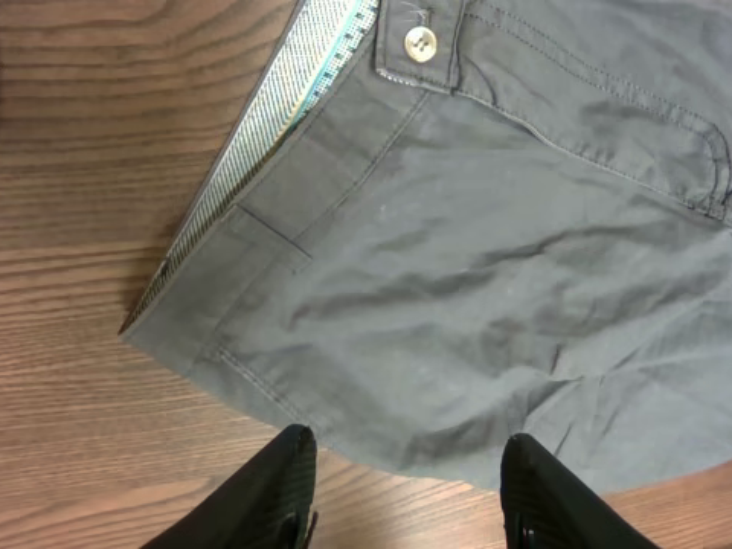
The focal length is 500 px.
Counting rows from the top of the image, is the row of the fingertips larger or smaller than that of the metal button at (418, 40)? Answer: larger
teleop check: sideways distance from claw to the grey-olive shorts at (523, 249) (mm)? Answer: right by 67 millimetres
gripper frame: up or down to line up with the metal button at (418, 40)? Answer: up
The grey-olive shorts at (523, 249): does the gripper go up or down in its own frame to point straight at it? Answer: down
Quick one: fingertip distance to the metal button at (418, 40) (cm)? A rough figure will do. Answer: 20 centimetres
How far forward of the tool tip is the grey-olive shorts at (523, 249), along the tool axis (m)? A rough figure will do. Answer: 0.20 metres
